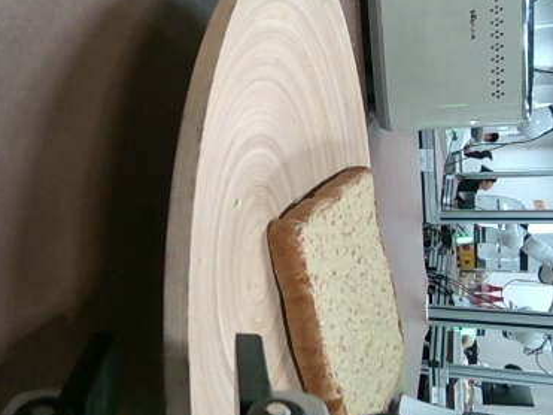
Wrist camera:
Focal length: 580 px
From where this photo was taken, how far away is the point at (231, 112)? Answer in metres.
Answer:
0.234m
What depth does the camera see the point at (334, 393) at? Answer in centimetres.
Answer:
33.1cm
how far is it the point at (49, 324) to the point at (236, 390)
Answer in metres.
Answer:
0.067m
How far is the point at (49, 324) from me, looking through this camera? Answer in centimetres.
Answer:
16.8cm
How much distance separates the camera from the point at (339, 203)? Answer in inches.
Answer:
13.6in
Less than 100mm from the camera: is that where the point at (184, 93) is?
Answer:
nope
